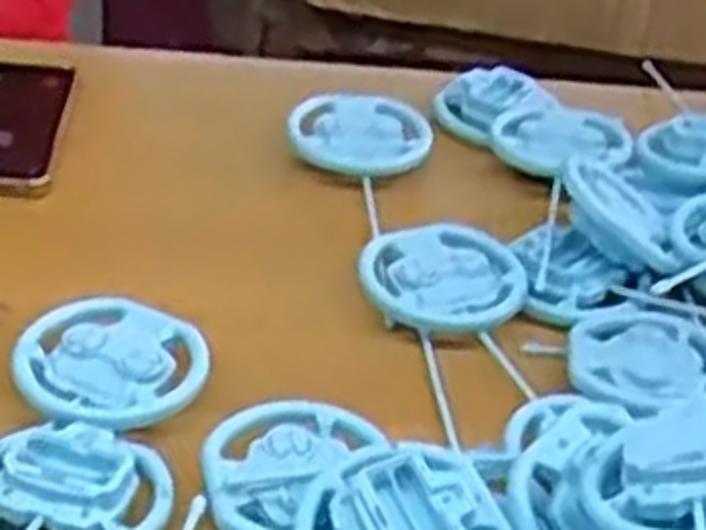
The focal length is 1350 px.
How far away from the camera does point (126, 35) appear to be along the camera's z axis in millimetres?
2854

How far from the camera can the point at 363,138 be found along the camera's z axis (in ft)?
3.343

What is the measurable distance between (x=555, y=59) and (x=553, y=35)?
4.3cm

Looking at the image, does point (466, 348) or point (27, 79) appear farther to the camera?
point (27, 79)

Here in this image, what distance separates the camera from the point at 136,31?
2.845 m

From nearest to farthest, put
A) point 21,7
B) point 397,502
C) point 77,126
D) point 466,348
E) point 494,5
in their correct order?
point 397,502 → point 466,348 → point 77,126 → point 21,7 → point 494,5

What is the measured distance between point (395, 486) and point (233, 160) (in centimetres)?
40.7

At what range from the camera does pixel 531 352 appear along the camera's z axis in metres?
0.842

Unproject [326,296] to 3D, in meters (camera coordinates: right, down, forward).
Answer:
(-0.017, 0.020, 0.882)

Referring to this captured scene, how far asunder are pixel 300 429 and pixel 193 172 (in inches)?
12.27

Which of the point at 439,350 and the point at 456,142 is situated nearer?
the point at 439,350

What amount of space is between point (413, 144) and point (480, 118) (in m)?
0.072

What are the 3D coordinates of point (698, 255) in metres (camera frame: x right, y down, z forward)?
(0.226, -0.006, 0.878)

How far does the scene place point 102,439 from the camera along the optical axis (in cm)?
70.7

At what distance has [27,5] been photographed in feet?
4.394

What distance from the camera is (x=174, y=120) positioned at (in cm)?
103.9

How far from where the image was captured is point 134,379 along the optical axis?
75.6 cm

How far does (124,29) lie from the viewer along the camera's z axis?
2832 mm

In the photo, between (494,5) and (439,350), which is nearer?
(439,350)

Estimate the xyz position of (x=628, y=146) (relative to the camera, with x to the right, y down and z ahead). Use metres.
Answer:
(0.207, -0.089, 1.010)

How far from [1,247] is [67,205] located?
63 mm

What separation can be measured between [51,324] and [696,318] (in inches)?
15.76

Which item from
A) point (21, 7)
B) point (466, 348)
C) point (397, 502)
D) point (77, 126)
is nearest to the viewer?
point (397, 502)
